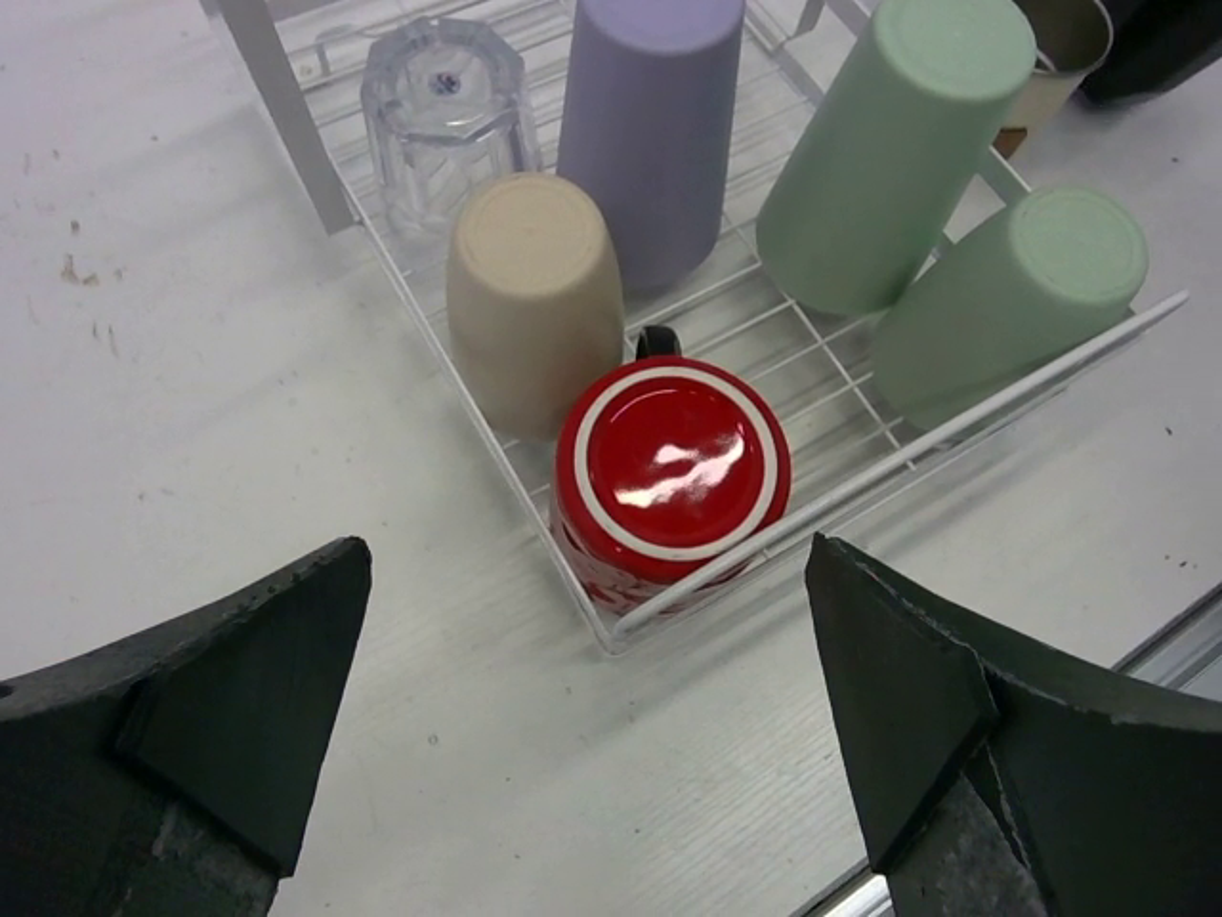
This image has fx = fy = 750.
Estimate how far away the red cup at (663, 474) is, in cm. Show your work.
True span ≈ 7.5 cm
Edges: (604, 376), (715, 559)
Apparent span = √((715 - 604)² + (559 - 376)²) = 214 px
Distance from the camera = focal length × true span / apparent span = 750 × 7.5 / 214 = 26.3 cm
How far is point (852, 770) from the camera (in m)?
0.12
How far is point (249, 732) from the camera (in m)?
0.10
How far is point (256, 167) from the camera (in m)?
0.44
